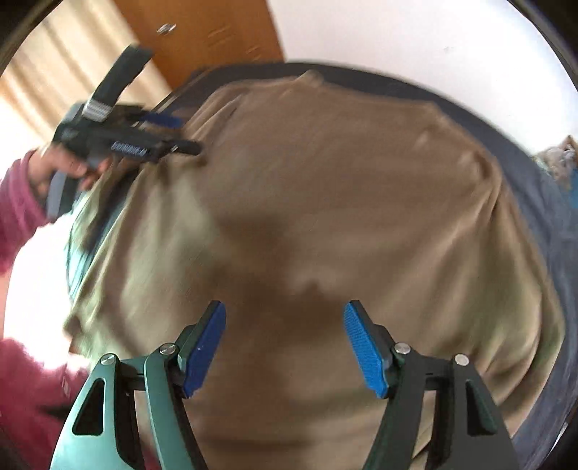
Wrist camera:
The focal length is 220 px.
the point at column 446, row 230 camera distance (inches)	6.9
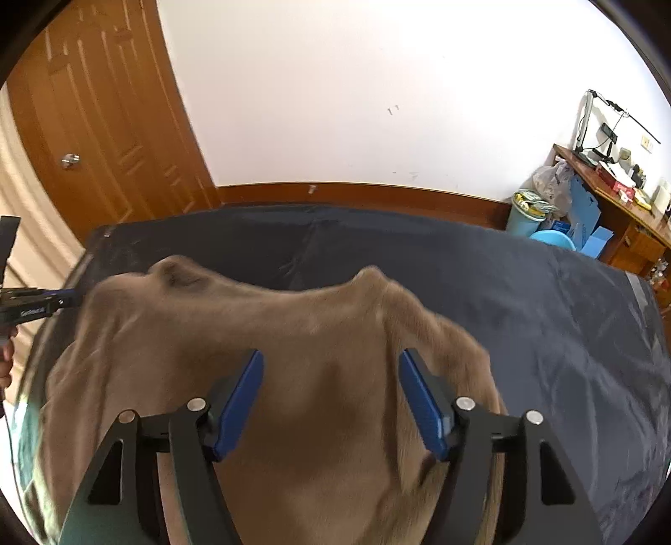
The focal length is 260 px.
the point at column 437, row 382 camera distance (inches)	3.4
